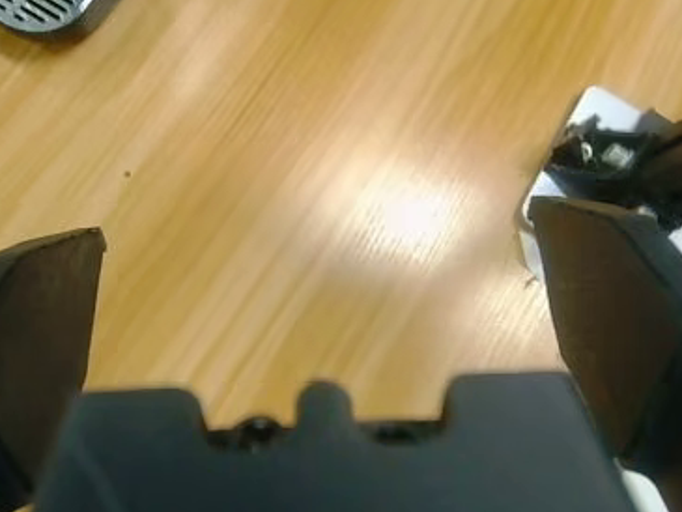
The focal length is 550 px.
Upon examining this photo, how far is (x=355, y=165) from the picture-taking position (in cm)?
35.5

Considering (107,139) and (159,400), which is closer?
(159,400)

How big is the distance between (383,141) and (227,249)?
123 millimetres

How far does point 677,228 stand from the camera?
1.102 feet

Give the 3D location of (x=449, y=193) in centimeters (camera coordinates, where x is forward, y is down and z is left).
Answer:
(36.2, -4.0, -6.9)

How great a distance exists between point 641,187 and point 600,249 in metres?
0.27

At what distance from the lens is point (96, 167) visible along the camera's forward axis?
1.069 ft

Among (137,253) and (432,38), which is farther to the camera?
(432,38)

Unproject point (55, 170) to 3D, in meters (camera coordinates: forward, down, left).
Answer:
(0.321, -0.050, 0.169)

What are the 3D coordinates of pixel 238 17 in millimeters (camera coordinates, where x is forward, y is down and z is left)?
(358, -153, 66)

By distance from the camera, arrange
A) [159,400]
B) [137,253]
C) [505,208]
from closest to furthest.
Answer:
[159,400] < [137,253] < [505,208]

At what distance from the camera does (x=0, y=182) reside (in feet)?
1.03

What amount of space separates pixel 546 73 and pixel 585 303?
33.2cm

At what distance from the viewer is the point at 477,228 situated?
1.186ft

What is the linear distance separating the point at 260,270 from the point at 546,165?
0.20 meters

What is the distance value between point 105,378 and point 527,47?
34.7cm

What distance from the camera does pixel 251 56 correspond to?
355 mm

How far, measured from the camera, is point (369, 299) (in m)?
0.34

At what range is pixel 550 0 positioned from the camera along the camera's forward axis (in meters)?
0.40

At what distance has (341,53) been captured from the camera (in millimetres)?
366

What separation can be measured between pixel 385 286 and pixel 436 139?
0.10 metres

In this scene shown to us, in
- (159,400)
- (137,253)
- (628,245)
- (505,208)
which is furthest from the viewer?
(505,208)
